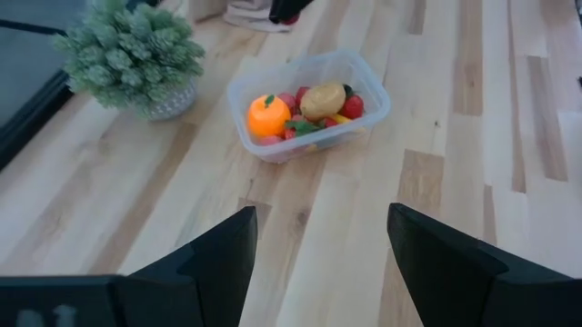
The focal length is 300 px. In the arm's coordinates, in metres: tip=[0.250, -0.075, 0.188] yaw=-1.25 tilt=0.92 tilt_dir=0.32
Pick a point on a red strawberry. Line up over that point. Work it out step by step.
Red strawberry: at (352, 110)
Going straight down, the gripper lands at: (306, 301)
Error right in the picture ~ 0.062 m
Error up in the picture ~ 0.214 m
Picture right, in the arm's axes = (cos(yaw), sin(yaw)) = (cos(-1.25), sin(-1.25)) = (0.315, -0.949)
Picture up, in the arm's axes = (-sin(yaw), cos(yaw)) = (0.949, 0.315)
Move = error right * picture right + error up * picture up = 0.062 * (0.315, -0.949) + 0.214 * (0.949, 0.315) = (0.223, 0.009) m
Target = tip + move = (0.250, -0.075) + (0.223, 0.009) = (0.473, -0.066) m
Length of the move = sqrt(0.223**2 + 0.009**2) = 0.223 m
Lined up to begin with (within 0.02 m)? 0.223 >= 0.02, so no
